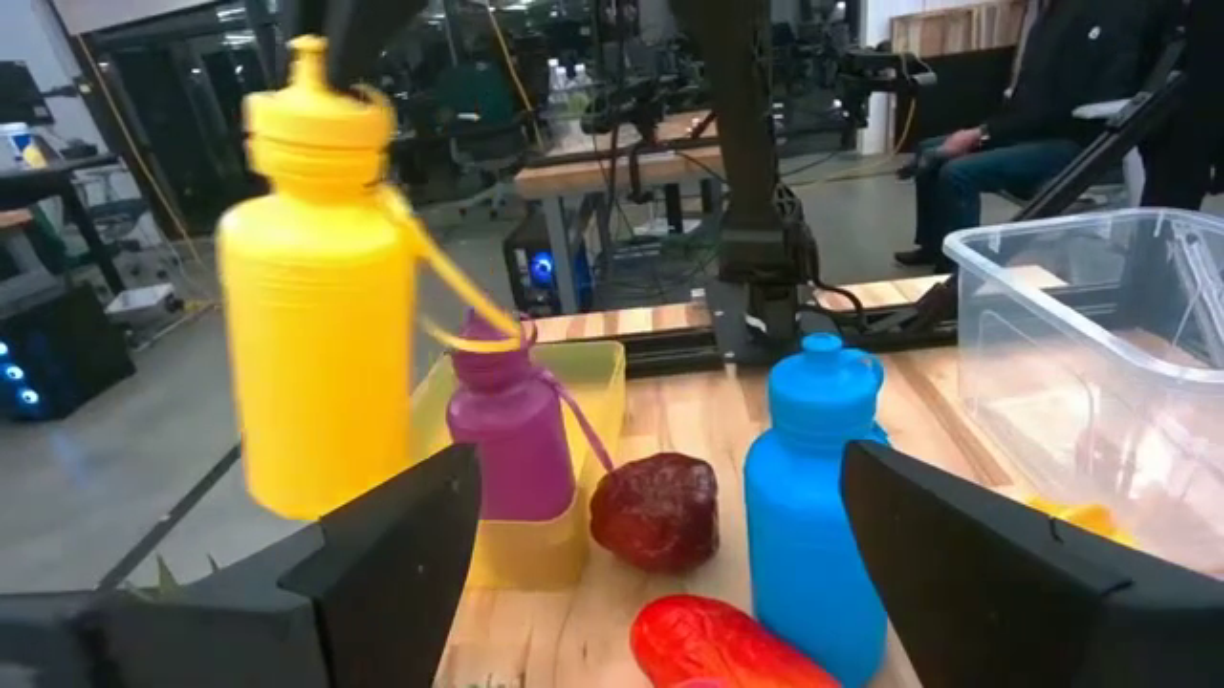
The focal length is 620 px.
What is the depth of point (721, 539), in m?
0.439
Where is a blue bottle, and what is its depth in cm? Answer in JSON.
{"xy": [817, 604], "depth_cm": 29.2}
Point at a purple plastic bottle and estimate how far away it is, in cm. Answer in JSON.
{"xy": [503, 411], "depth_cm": 37.3}
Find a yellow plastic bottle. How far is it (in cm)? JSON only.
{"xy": [326, 241], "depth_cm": 22.2}
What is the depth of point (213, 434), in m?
2.498
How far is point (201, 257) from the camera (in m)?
4.727
